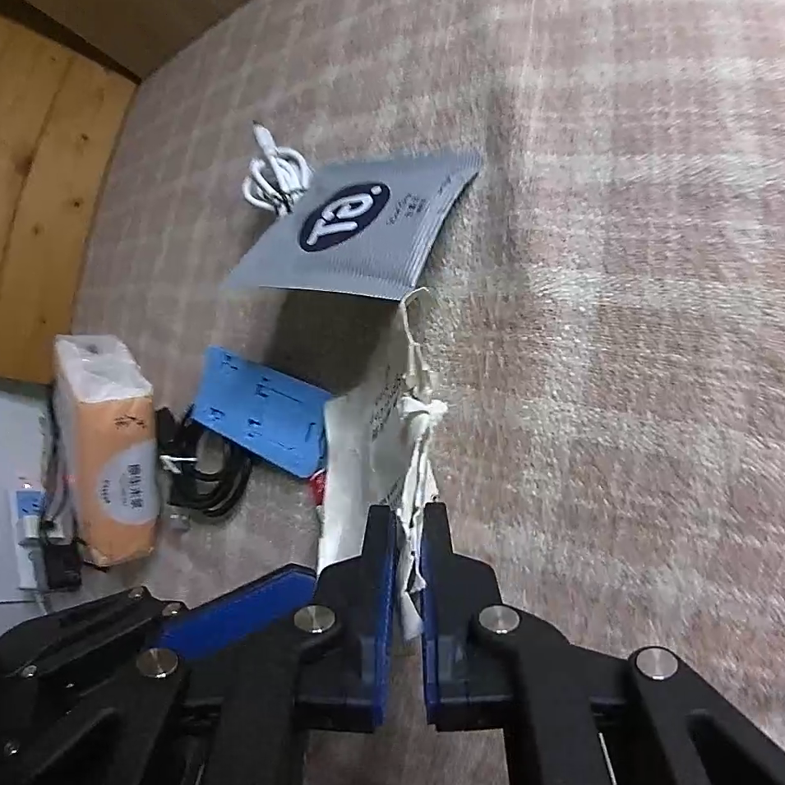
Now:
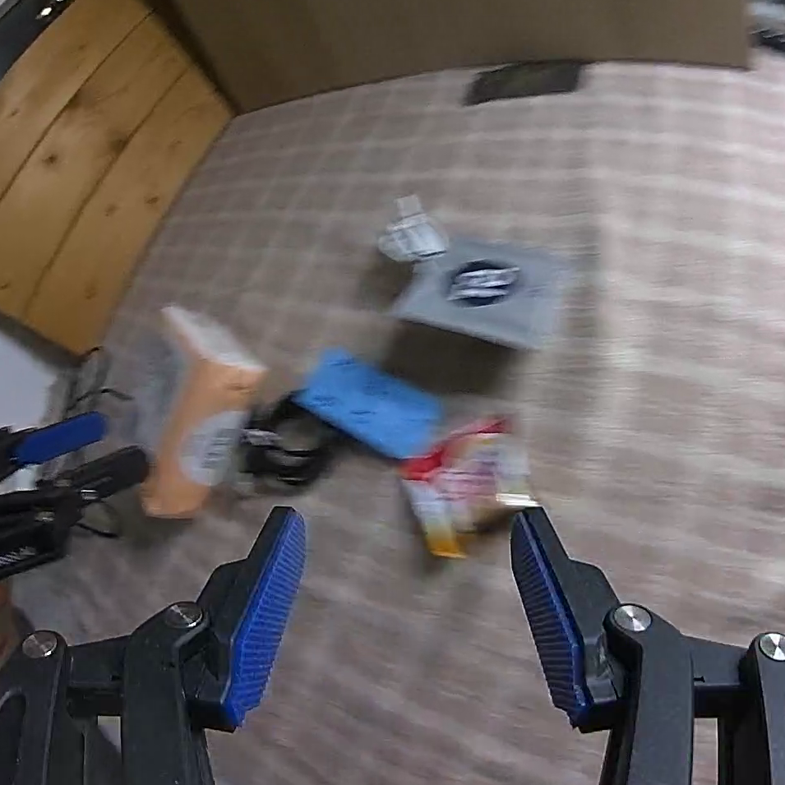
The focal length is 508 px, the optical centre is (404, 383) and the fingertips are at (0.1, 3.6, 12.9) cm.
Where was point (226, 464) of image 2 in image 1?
[152, 499]
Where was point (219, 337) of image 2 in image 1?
[108, 363]
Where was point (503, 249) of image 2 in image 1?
[379, 160]
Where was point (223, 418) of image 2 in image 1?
[126, 455]
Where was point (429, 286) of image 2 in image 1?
[282, 244]
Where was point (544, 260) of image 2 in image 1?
[437, 158]
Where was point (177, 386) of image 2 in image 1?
[71, 434]
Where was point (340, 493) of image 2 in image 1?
[263, 521]
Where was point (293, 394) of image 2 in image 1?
[191, 409]
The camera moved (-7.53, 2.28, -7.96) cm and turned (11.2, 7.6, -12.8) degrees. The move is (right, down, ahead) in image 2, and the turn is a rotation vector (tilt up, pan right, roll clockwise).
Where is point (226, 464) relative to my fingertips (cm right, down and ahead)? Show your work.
Same point in image 1: (152, 499)
Lens distortion: too large to triangulate
Estimated depth: about 30.4 cm
Right of the camera: about -11.3 cm
Down from the camera: about 5.1 cm
From the fingertips = (right, down, depth) - fingertips = (-11.3, 5.1, 30.4) - (0.1, 3.6, 12.9) = (-11.4, 1.5, 17.5) cm
Would closing now pinch that exact spot? no
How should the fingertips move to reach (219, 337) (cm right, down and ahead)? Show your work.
Same point in image 1: (108, 363)
Lens distortion: too large to triangulate
Estimated depth: about 30.2 cm
Right of the camera: about -11.6 cm
Down from the camera: about -2.9 cm
From the fingertips = (right, down, depth) - fingertips = (-11.6, -2.9, 30.2) - (0.1, 3.6, 12.9) = (-11.7, -6.5, 17.3) cm
Would closing now pinch that exact spot? no
